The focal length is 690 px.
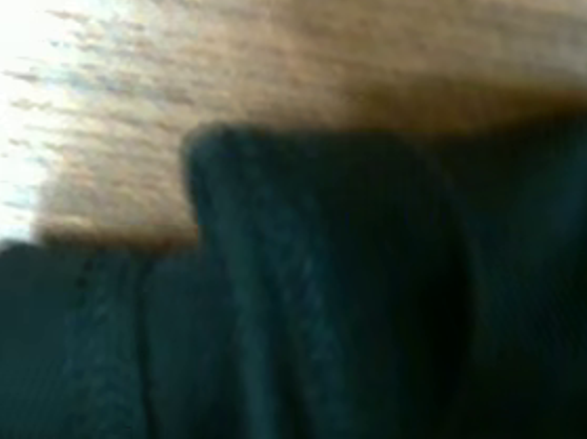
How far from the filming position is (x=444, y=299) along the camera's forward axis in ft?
0.266

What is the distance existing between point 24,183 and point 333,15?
45 mm

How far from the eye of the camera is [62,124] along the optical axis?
0.283 feet

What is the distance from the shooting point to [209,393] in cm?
7.7

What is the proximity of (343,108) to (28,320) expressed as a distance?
4.5 cm

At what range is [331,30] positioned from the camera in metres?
0.083

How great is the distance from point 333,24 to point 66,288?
4.5 cm

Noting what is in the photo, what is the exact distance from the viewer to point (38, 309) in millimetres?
81

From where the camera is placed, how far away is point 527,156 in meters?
0.084

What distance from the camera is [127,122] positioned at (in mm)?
86

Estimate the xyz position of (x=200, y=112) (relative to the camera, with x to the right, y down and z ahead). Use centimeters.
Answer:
(-1.1, -1.3, 8.6)

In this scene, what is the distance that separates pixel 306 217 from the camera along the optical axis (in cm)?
7.7

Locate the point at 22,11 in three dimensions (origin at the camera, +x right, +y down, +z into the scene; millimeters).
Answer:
(-32, -25, 81)

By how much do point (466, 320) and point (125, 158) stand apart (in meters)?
0.047

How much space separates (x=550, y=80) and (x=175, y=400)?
6.0cm

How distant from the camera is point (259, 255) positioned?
0.254ft

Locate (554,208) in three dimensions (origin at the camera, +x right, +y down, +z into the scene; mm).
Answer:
(33, -1, 83)
